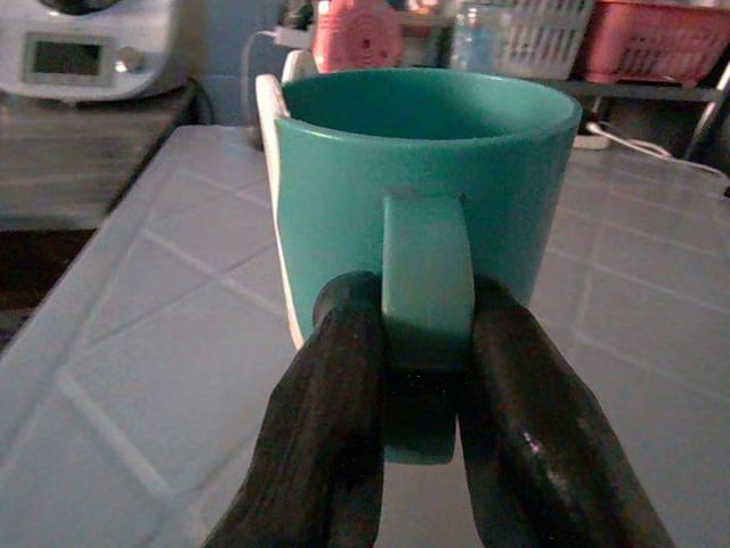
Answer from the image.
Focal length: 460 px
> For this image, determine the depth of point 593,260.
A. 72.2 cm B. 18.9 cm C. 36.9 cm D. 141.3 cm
C
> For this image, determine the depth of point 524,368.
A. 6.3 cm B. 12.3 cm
A
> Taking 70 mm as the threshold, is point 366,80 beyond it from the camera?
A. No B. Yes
B
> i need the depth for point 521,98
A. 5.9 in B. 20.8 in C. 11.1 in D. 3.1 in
A
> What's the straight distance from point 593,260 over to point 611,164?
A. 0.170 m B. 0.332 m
B
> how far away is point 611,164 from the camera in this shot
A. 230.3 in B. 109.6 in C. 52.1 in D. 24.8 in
D
